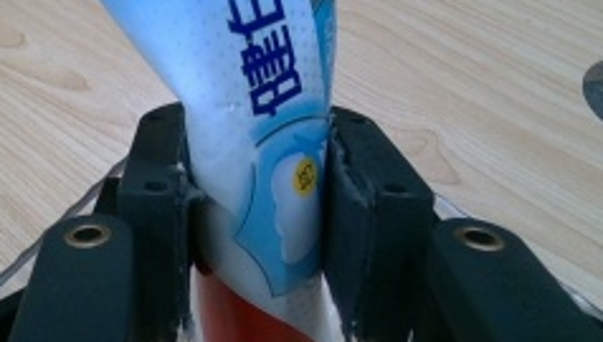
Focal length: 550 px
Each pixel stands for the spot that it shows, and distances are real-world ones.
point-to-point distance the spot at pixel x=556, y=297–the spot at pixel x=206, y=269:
5.0cm
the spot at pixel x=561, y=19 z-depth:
29.7cm
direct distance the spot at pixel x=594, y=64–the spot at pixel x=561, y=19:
3.0cm
